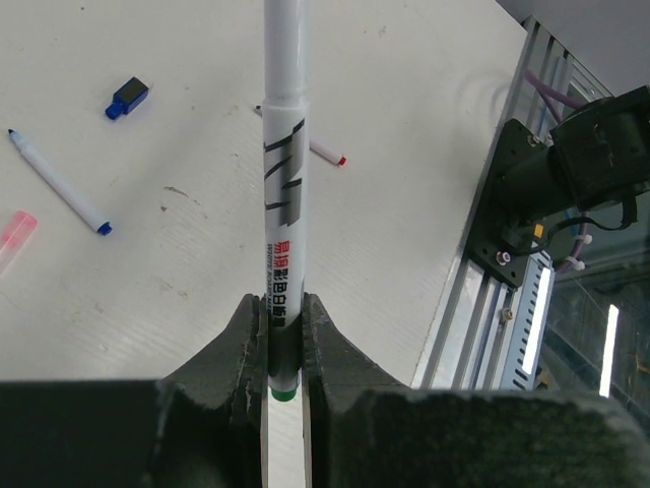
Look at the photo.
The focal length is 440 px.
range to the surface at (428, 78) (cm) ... 47.7
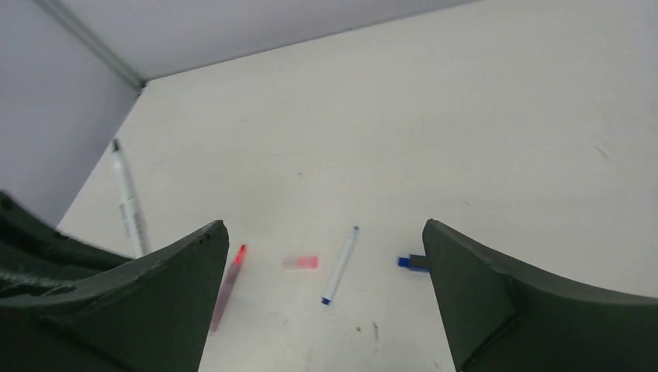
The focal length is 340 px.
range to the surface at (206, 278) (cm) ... 12.2
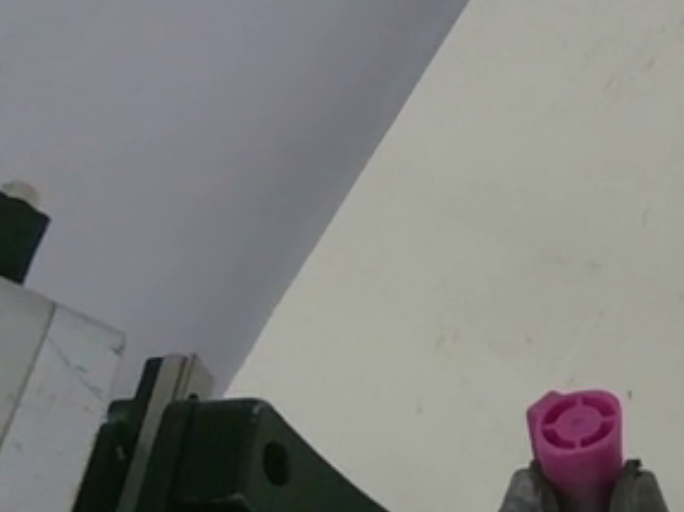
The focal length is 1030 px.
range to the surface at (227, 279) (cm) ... 75.8
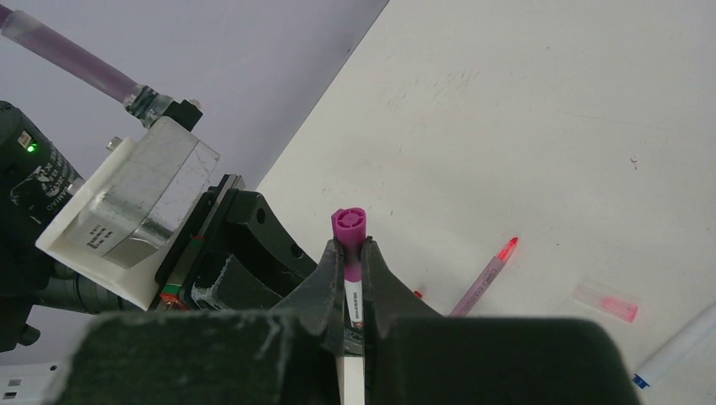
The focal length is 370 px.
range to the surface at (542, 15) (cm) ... 43.6
